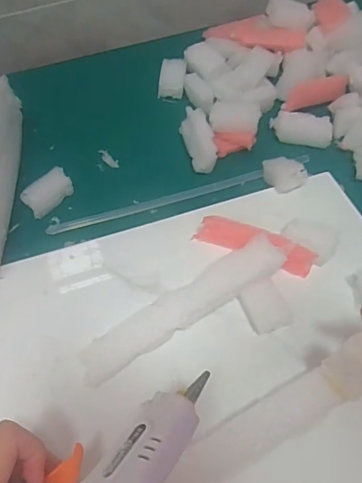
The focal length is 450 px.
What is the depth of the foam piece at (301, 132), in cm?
46.9
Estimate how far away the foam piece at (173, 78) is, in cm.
52.3
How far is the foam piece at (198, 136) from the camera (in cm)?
45.6
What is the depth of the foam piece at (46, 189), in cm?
43.5
